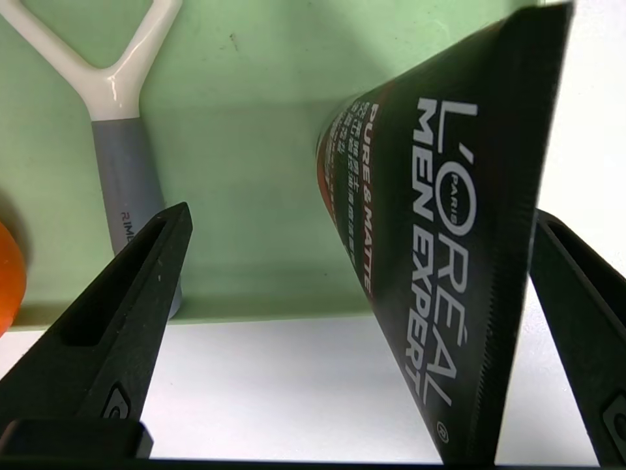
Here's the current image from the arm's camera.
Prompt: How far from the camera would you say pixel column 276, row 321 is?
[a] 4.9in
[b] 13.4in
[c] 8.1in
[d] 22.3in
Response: c

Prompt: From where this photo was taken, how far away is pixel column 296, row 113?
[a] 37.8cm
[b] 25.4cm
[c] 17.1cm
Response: c

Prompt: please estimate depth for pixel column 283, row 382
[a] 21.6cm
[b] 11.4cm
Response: a

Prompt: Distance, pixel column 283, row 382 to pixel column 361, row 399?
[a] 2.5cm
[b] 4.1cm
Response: b

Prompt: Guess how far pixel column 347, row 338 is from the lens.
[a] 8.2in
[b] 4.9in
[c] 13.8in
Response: a

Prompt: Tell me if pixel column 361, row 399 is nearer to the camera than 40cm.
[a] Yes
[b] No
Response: a

